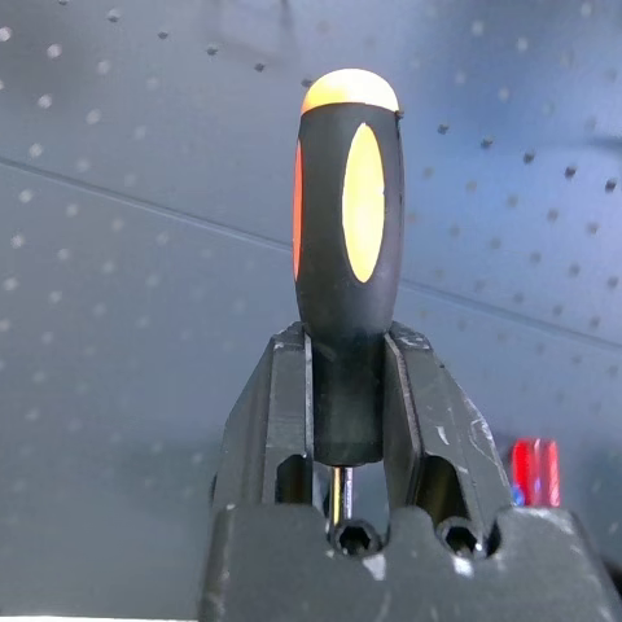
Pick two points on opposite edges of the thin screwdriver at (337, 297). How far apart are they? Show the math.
True size ≈ 2.2 cm
Edge pixels: (298, 297), (395, 297)
Size in pixels = 395 − 298 = 97 px
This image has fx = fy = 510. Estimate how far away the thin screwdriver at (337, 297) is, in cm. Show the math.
Depth = focal length × true size ÷ size in pixels = 510 × 2.2 ÷ 97 = 11.6 cm
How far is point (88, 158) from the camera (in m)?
0.27
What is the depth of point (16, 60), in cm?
25.4
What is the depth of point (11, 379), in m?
0.29
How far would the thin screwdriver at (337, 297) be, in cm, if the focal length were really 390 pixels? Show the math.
Depth = focal length × true size ÷ size in pixels = 390 × 2.2 ÷ 97 = 8.8 cm
